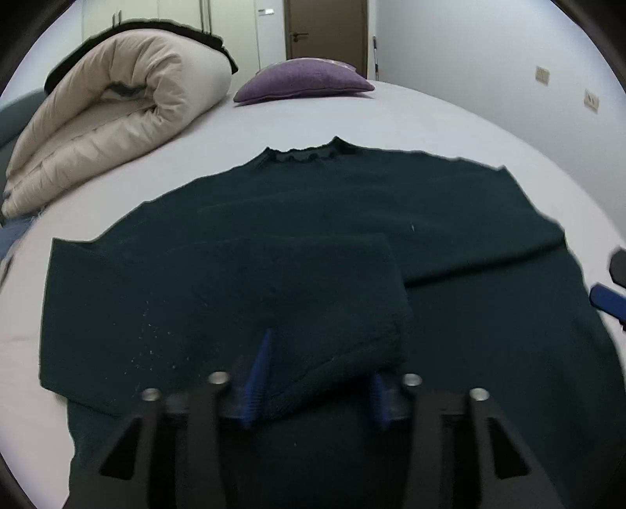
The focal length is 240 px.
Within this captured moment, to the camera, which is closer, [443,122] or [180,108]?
[180,108]

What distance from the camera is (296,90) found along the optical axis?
1.855 ft

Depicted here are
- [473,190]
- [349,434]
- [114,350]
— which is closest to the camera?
[349,434]

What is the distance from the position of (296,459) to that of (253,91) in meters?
0.797

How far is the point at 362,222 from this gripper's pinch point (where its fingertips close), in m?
0.089

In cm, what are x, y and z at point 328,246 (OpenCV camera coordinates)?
(0.9, -1.3, 13.7)

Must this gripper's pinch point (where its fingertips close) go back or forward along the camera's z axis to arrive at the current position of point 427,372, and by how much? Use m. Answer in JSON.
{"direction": "back", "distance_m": 0.032}

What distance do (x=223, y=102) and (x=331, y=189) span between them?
0.815 m

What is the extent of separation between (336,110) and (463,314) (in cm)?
49.8

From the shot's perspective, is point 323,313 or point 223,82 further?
point 223,82

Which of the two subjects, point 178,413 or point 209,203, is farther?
point 209,203

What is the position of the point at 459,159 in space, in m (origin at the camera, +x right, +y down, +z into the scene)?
(0.200, -0.149, 0.256)

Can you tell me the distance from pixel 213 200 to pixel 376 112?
428mm

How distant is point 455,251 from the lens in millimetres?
149

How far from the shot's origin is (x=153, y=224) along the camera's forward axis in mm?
191

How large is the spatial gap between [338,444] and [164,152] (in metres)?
0.525

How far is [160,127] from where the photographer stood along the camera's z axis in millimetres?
359

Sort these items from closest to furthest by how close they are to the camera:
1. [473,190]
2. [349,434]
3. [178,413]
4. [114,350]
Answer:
[178,413] < [349,434] < [114,350] < [473,190]

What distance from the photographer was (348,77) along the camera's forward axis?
531 millimetres

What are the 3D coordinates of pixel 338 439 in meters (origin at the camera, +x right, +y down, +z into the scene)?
(0.011, 0.074, 0.084)

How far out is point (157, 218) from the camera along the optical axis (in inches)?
7.74

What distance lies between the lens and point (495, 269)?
140 millimetres

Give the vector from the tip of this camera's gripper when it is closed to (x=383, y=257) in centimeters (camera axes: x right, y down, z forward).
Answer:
(4.1, -4.1, 0.2)

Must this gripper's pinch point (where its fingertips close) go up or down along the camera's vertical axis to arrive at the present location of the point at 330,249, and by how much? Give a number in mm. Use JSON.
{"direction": "up", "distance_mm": 46}

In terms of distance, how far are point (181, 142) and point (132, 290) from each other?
0.402 meters

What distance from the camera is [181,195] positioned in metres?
0.222

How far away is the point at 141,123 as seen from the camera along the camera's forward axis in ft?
1.121
